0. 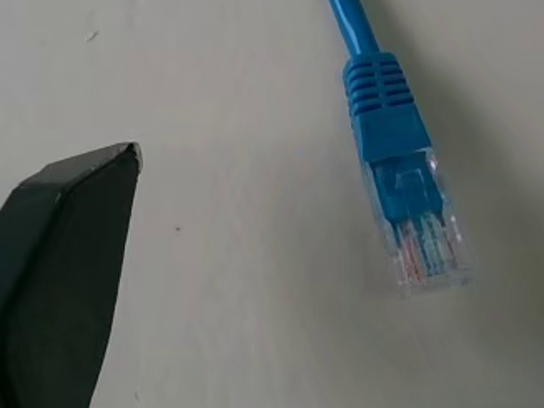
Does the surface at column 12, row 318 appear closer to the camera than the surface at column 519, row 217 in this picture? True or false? True
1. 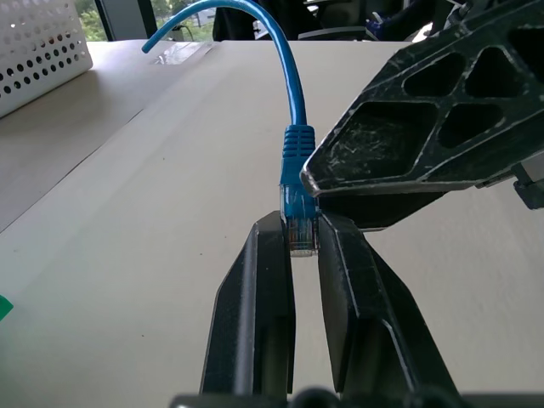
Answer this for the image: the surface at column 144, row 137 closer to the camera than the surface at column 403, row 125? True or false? False
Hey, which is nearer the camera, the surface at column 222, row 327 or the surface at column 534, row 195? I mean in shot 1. The closer one is the surface at column 222, row 327.
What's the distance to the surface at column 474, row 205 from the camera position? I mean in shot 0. The surface at column 474, row 205 sits about 107 mm away.
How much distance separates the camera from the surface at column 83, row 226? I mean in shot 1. 231 mm from the camera.
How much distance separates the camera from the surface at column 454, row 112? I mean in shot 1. The camera is 69 mm from the surface at column 454, row 112.
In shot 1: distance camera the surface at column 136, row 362 It's about 155 mm away.
